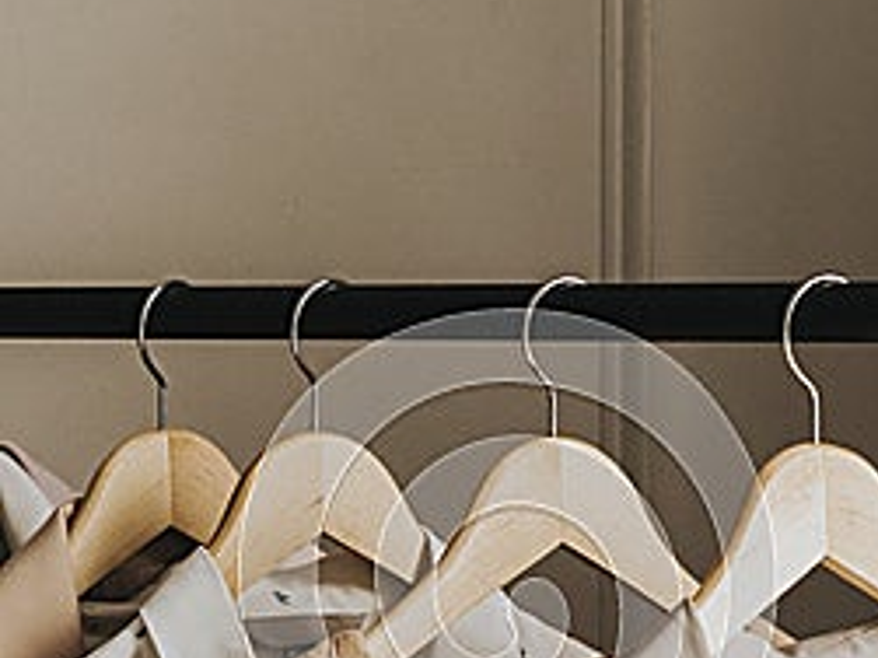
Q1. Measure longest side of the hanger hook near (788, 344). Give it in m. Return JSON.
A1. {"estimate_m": 0.07}

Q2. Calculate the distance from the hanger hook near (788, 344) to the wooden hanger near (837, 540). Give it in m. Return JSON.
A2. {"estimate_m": 0.10}

